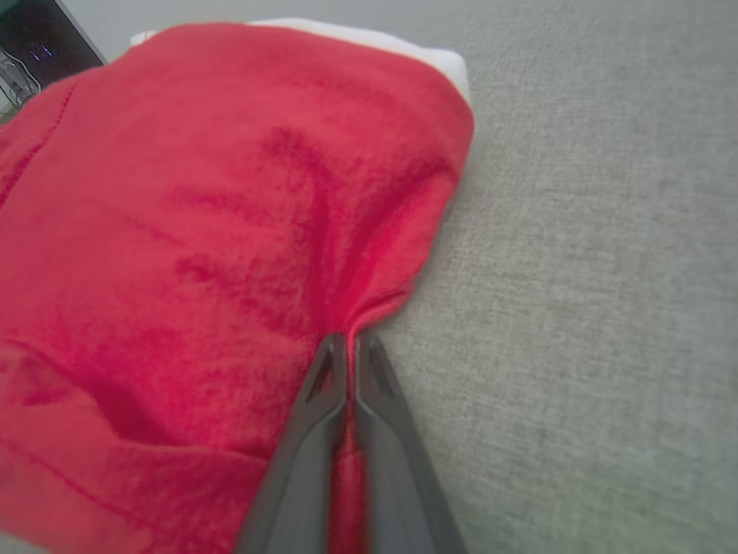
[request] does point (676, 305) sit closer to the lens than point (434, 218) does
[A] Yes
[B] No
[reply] [A] Yes
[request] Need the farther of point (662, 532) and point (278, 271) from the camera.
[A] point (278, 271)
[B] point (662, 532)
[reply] [A] point (278, 271)
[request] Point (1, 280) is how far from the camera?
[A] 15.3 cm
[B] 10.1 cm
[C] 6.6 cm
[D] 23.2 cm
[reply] [B] 10.1 cm
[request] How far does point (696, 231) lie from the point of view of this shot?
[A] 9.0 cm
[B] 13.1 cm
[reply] [A] 9.0 cm
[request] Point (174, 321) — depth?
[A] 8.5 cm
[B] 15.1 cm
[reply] [A] 8.5 cm
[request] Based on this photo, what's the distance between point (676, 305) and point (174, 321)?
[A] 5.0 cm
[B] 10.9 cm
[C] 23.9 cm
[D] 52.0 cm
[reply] [B] 10.9 cm
